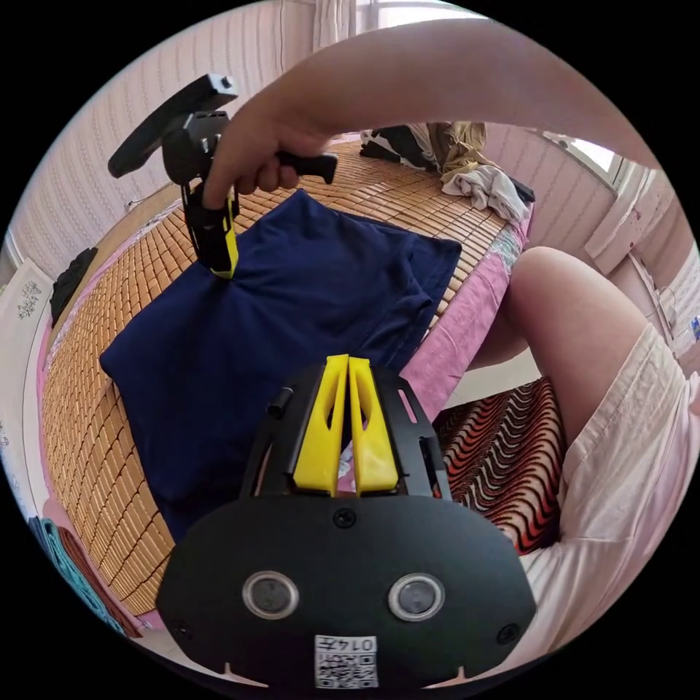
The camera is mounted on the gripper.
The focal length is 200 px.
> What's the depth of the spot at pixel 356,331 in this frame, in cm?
18.5
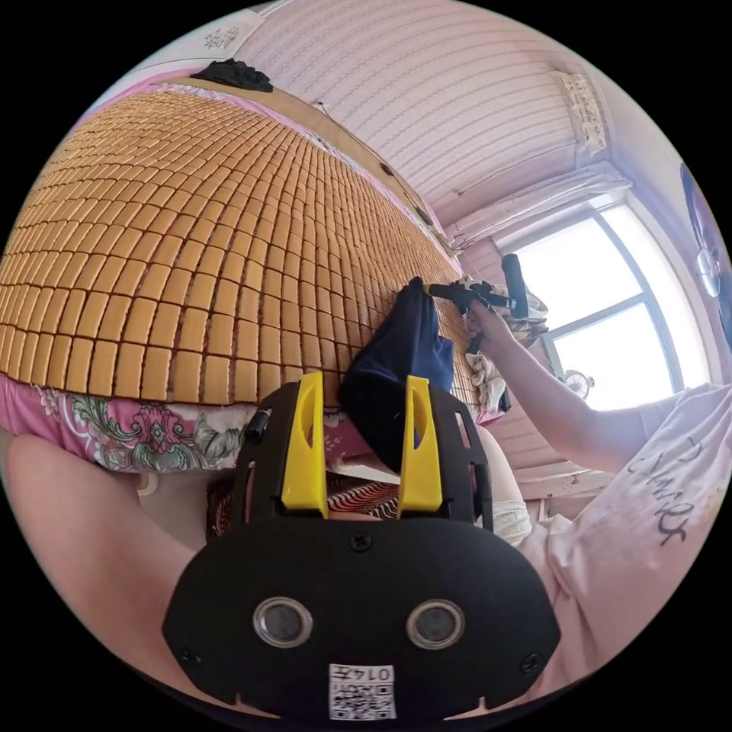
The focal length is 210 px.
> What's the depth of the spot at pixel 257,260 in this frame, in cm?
19.0
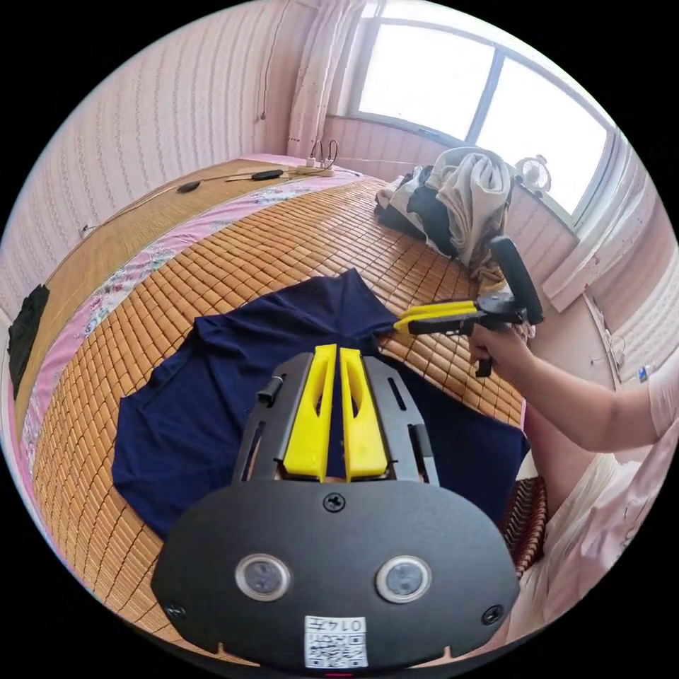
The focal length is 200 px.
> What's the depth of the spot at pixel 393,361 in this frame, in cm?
31.7
